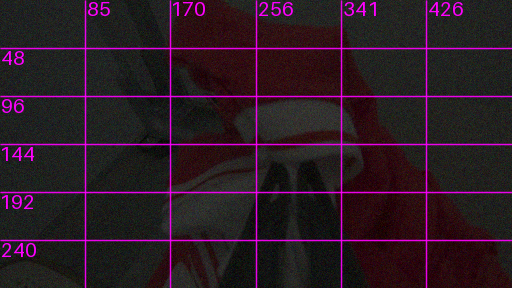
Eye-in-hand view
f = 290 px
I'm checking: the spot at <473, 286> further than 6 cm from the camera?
Yes.
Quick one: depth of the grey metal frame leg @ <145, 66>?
Approximately 81.4 cm.
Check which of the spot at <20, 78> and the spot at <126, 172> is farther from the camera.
The spot at <126, 172> sits farther back.
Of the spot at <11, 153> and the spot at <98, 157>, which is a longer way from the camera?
That would be the spot at <98, 157>.
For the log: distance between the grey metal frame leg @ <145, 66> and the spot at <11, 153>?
Around 38.9 cm.
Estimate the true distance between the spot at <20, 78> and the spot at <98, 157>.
About 22.3 cm, straight-line.
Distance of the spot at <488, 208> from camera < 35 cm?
Yes.
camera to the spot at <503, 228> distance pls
About 17.5 cm.
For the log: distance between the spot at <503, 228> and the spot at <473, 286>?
Close to 9.1 cm.
